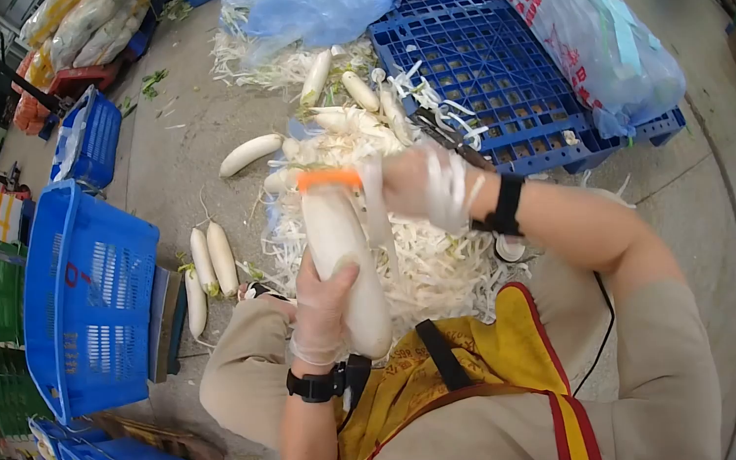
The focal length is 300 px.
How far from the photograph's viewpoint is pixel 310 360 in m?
0.305

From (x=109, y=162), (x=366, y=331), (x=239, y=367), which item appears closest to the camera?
(x=366, y=331)

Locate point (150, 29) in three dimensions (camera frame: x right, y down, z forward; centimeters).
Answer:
(-169.7, -160.1, 152.0)

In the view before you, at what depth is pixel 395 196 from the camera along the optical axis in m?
0.302

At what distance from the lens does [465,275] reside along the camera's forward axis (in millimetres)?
674

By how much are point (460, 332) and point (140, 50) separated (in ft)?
8.382

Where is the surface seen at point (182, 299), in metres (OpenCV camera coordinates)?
(-0.604, 0.236, 0.840)

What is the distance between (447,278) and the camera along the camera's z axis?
63.7cm

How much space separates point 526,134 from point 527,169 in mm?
97

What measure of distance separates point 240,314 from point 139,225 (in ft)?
1.505

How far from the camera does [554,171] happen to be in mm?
761

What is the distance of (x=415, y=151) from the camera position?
29.2 centimetres

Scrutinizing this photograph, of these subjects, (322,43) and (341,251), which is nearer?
(341,251)

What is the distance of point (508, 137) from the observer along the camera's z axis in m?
0.656

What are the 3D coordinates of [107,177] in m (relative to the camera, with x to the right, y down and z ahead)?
(-1.358, -0.266, 1.123)

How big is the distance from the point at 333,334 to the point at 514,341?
0.249 meters

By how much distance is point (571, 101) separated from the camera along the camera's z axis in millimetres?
629

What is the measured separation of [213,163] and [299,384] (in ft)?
3.070

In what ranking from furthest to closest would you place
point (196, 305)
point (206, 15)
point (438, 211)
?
point (206, 15) > point (196, 305) > point (438, 211)

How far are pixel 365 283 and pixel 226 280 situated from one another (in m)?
0.650

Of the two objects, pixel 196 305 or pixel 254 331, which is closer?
pixel 254 331

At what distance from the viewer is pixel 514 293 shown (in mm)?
396
